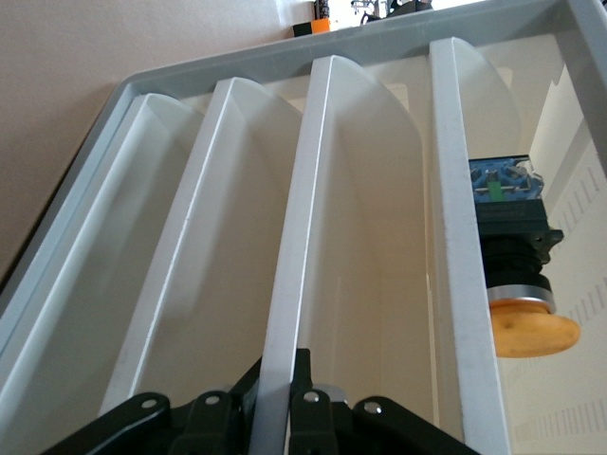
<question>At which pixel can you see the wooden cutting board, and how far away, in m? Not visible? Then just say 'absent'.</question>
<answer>absent</answer>
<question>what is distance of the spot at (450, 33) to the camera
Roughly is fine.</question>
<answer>Approximately 0.20 meters</answer>
